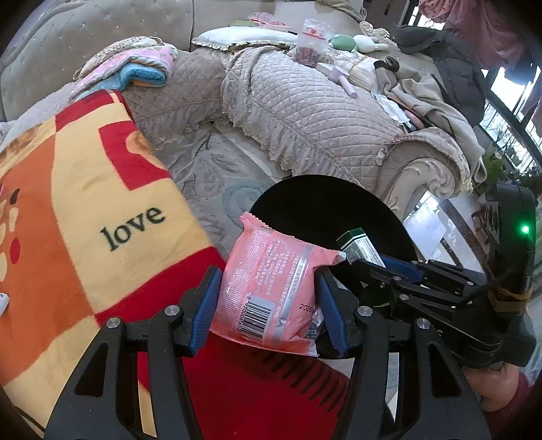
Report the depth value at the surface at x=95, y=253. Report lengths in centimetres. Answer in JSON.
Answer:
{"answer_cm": 12.1}
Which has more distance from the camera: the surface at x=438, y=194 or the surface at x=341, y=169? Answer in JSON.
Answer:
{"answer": "surface at x=341, y=169"}
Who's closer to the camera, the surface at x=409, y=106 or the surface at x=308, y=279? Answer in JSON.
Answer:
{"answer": "surface at x=308, y=279"}
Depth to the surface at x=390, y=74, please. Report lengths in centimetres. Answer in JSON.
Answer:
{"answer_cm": 66.7}
